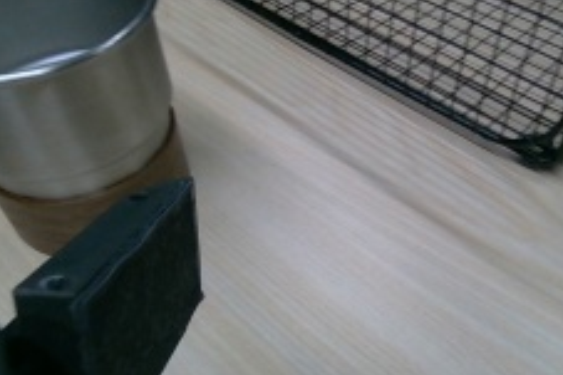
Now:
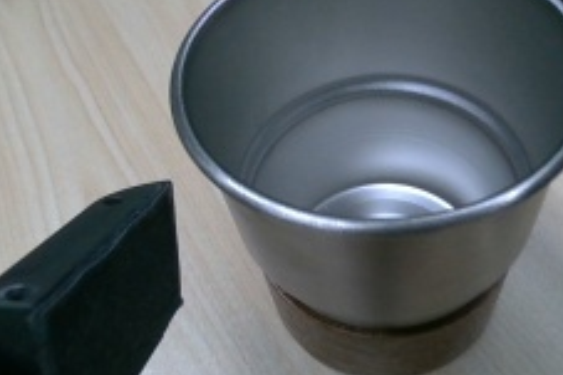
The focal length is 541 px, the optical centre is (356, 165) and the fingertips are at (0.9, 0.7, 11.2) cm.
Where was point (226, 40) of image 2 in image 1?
out of view
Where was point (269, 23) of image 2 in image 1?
out of view
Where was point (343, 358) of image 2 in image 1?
[54, 238]
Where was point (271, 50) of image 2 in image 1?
out of view
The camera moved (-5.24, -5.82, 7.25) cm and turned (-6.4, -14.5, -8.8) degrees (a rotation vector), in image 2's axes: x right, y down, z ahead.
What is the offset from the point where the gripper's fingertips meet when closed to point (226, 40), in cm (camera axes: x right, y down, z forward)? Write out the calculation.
Match in image 1: out of view, so can't triangulate
Depth ~ 11.9 cm
Right of the camera = (x - centre x) * depth / focal length = (226 - 356) * 11.9 / 541 = -2.9 cm
Down from the camera = (y - centre y) * depth / focal length = (40 - 165) * 11.9 / 541 = -2.7 cm
Offset = (right, down, depth) - fingertips = (-2.9, -2.7, 11.9) - (0.9, 0.7, 11.2) = (-3.8, -3.4, 0.7) cm
If I closed now, would that point be between the fingertips? no
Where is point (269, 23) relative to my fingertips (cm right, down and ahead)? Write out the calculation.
Match in image 1: out of view, so can't triangulate
Depth ~ 12.8 cm
Right of the camera = (x - centre x) * depth / focal length = (269 - 356) * 12.8 / 541 = -2.1 cm
Down from the camera = (y - centre y) * depth / focal length = (23 - 165) * 12.8 / 541 = -3.4 cm
Offset = (right, down, depth) - fingertips = (-2.1, -3.4, 12.8) - (0.9, 0.7, 11.2) = (-3.0, -4.1, 1.6) cm
If I closed now, would that point be between the fingertips? no
